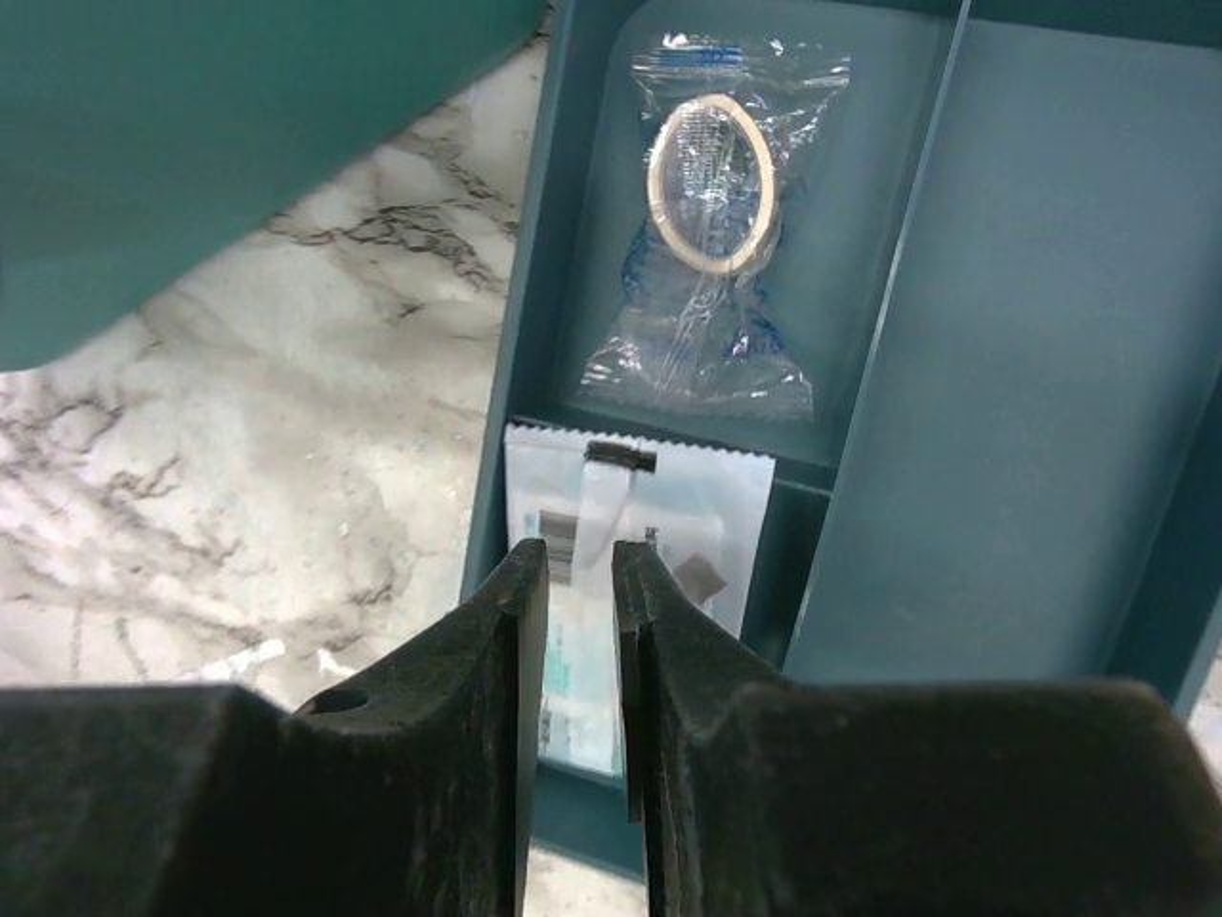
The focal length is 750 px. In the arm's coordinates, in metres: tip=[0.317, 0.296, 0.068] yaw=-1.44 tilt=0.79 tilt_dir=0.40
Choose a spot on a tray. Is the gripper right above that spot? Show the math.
Tray: at (995, 507)
Going straight down, the gripper lands at: (609, 529)
Error right in the picture ≈ 0.087 m
Error up in the picture ≈ 0.005 m
Picture right, in the arm's axes = (cos(yaw), sin(yaw)) = (cos(-1.44), sin(-1.44)) = (0.130, -0.991)
Picture up, in the arm's axes = (-sin(yaw), cos(yaw)) = (0.991, 0.130)
Move = error right × picture right + error up × picture up = 0.087 × (0.130, -0.991) + 0.005 × (0.991, 0.130) = (0.016, -0.086) m
Target = tip + move = (0.317, 0.296) + (0.016, -0.086) = (0.333, 0.210) m
Distance to move = √(0.016² + (-0.086)²) = 0.087 m
Lined up (within 0.02 m)? 0.087 ≥ 0.02, so no
